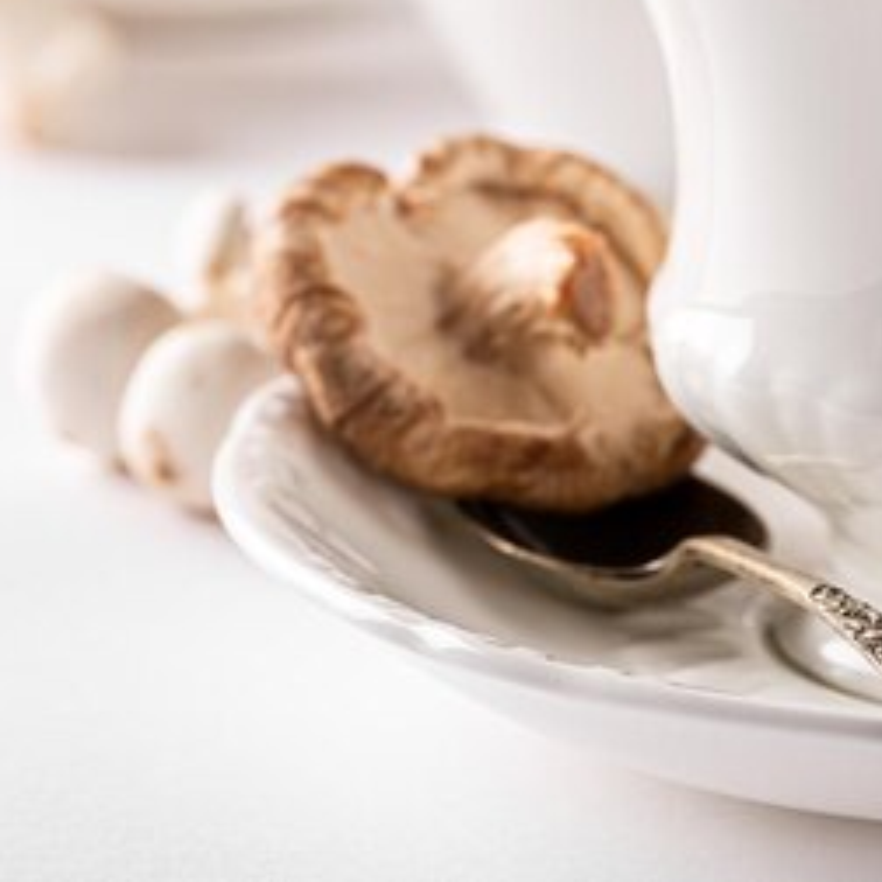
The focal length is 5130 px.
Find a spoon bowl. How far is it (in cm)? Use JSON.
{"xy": [621, 544], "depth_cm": 45.8}
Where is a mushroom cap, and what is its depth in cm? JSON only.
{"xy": [481, 323], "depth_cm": 46.6}
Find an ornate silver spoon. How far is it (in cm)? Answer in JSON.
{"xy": [733, 547], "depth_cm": 44.2}
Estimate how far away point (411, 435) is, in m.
0.452
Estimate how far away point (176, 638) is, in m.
0.468
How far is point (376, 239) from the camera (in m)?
0.468
